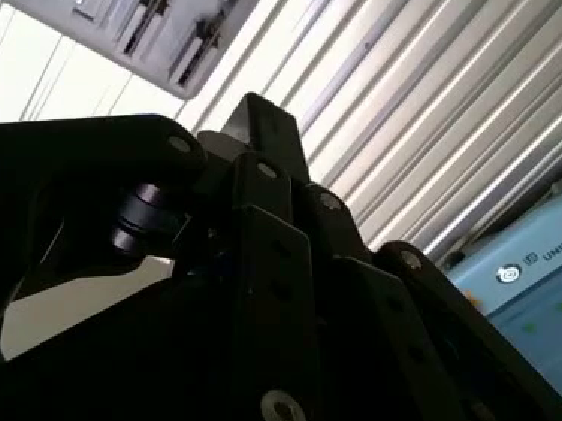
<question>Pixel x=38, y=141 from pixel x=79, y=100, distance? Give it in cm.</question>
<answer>29.7 centimeters</answer>
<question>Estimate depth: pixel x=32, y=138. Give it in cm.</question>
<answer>9.1 centimeters</answer>
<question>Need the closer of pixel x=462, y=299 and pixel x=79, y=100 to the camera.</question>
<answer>pixel x=462, y=299</answer>
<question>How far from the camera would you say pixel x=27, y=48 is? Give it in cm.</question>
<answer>34.4 centimeters</answer>
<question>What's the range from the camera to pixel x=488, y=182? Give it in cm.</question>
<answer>42.8 centimeters</answer>
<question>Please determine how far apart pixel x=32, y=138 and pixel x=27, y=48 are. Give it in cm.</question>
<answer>29.1 centimeters</answer>
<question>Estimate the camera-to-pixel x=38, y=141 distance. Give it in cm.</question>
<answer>9.1 centimeters</answer>
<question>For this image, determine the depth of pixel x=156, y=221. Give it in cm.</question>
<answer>10.8 centimeters</answer>
